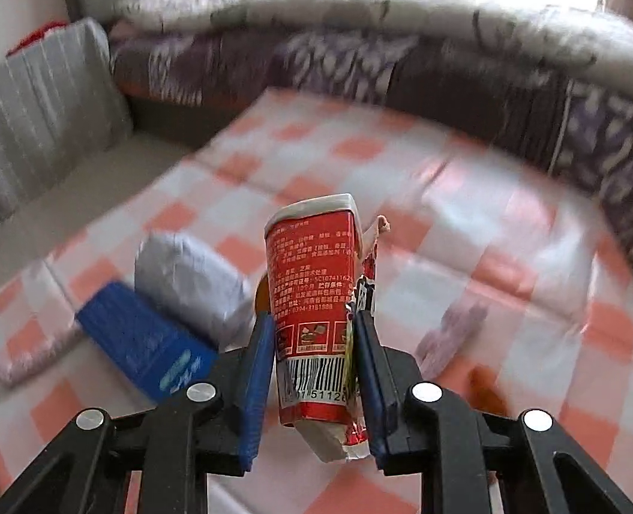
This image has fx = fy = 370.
So how far away from us is pixel (525, 151) in this picture? Tell me briefly.
Somewhere near 0.421 m.
Please tell me the depth of pixel (131, 350) as seen from the camera. Tell me briefly.
Around 0.246 m.
Range to pixel (454, 375)? Answer in a sentence.
It's about 0.241 m away.
